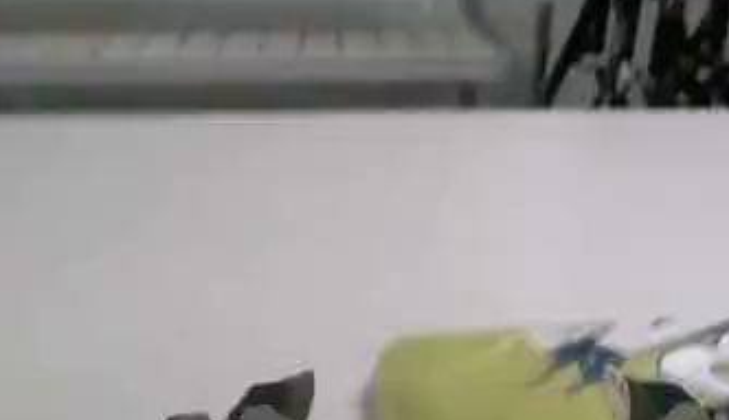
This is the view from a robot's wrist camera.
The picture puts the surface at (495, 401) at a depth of 0.28 metres.
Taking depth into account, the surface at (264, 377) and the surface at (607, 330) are 0.15 metres apart.
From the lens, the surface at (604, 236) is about 0.41 metres away.
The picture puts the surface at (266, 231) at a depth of 0.42 metres.
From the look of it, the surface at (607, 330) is 0.32 metres from the camera.
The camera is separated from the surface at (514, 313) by 0.34 metres.
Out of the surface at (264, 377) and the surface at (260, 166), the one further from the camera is the surface at (260, 166).
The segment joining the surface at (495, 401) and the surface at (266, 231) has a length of 0.18 metres.
